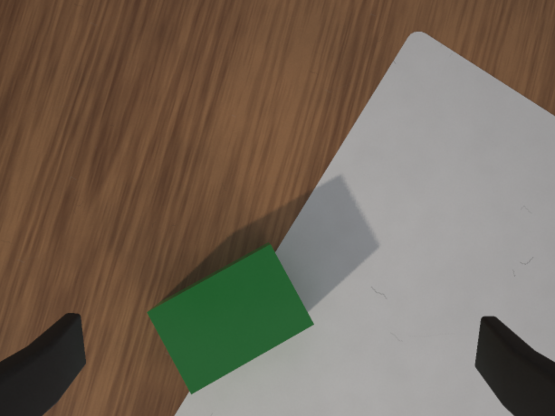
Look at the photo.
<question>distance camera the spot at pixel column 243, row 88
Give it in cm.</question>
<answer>30.4</answer>
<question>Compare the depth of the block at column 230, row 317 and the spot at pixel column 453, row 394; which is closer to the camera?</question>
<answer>block at column 230, row 317</answer>
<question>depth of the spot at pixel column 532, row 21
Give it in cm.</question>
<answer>31.7</answer>
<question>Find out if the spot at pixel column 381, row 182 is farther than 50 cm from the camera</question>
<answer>No</answer>
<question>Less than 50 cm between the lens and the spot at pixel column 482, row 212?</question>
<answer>Yes</answer>
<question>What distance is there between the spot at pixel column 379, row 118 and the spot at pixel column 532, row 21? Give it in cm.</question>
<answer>13.1</answer>
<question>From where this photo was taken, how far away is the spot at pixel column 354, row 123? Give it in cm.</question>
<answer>30.7</answer>
